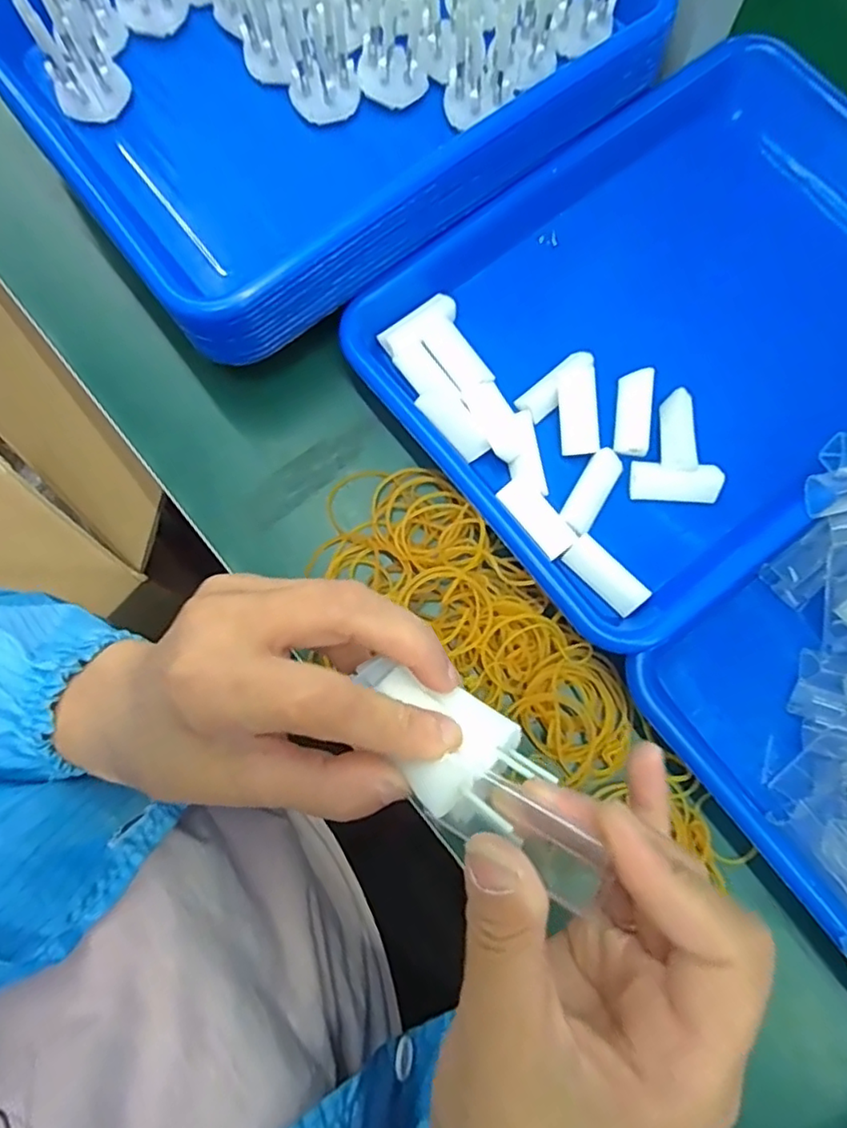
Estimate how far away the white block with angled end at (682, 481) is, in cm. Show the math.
Edges: (629, 481), (724, 485)
Physical size ≈ 5.1 cm
Apparent size = √((724 - 629)² + (485 - 481)²) = 95 px
Focal length ≈ 610 px
Distance from the camera = focal length × physical size / apparent size = 610 × 5.1 / 95 = 32.7 cm
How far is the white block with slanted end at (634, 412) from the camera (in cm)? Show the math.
Edges: (637, 370), (630, 456)
Physical size ≈ 4.8 cm
Apparent size = √((637 - 630)² + (456 - 370)²) = 86 px
Distance from the camera = focal length × physical size / apparent size = 610 × 4.8 / 86 = 34.0 cm
